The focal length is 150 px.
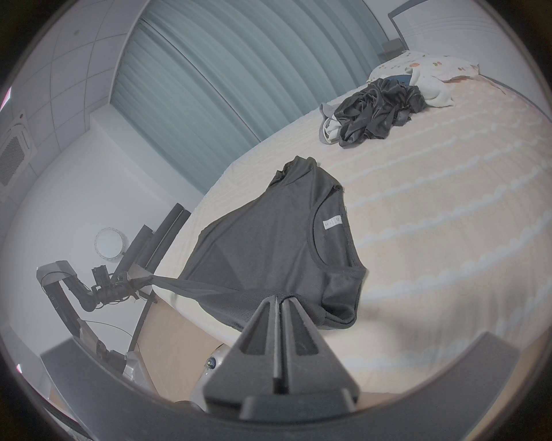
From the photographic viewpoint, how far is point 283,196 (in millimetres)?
397

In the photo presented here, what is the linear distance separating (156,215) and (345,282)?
2.76m

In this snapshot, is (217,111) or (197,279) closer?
(197,279)

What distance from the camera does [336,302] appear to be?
6.07 inches

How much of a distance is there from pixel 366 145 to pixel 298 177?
20.3cm

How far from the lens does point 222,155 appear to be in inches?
76.33

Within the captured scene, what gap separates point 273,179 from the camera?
481mm

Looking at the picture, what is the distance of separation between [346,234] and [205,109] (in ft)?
6.77

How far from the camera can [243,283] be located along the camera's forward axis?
0.28 meters

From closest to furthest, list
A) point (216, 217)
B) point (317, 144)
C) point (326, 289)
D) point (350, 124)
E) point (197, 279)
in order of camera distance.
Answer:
point (326, 289) → point (350, 124) → point (197, 279) → point (317, 144) → point (216, 217)

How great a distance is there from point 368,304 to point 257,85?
182.4 cm

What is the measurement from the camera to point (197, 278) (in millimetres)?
414

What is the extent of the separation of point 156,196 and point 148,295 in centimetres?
156.7

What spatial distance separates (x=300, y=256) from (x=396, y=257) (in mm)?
142

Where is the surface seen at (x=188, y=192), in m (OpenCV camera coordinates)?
(-1.591, -0.524, 2.453)

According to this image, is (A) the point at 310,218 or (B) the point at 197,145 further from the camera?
(B) the point at 197,145

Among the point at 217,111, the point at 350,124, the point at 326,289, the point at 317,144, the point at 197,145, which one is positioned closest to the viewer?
the point at 326,289

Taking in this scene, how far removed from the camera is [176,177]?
7.482ft

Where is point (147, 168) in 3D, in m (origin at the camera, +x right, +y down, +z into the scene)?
(-2.080, -0.843, 1.869)

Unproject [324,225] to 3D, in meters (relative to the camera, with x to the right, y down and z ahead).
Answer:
(0.083, 0.007, 0.250)

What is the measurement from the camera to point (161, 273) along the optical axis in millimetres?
719

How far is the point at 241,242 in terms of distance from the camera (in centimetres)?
38.5

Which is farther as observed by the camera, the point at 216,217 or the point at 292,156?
the point at 216,217
